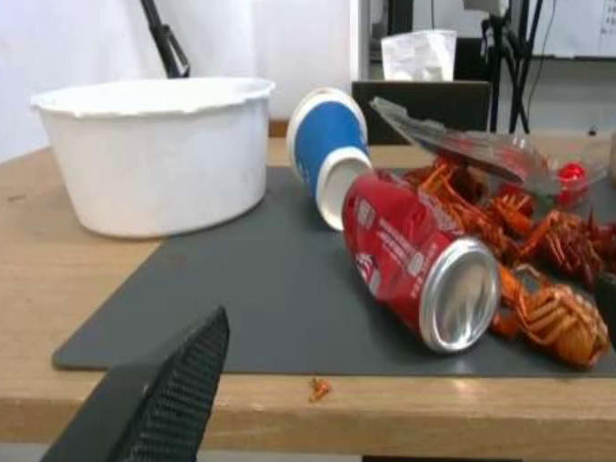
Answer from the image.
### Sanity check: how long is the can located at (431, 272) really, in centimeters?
That's around 13.9 cm.

